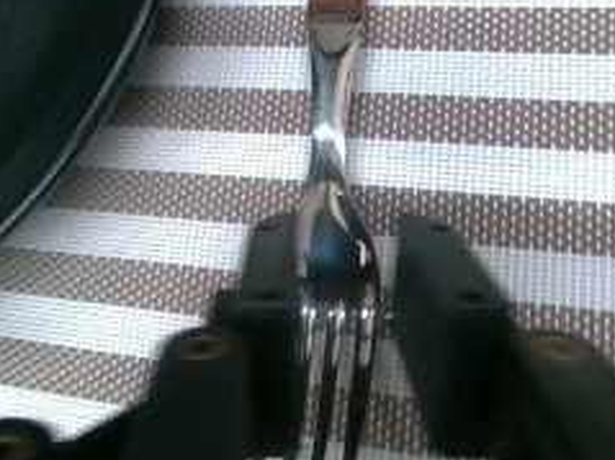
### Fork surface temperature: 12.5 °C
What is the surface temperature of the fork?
The fork's surface temperature is 12.5 °C.

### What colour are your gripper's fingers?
They are black.

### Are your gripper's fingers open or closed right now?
Open

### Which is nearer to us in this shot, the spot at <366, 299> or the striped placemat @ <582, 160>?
The spot at <366, 299>.

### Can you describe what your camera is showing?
A shiny metal fork lies on a striped woven surface between my dark, blurry gripper fingers, with the edge of a dark round object at the upper left.

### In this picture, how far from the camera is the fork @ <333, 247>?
9.9 centimetres from the camera.

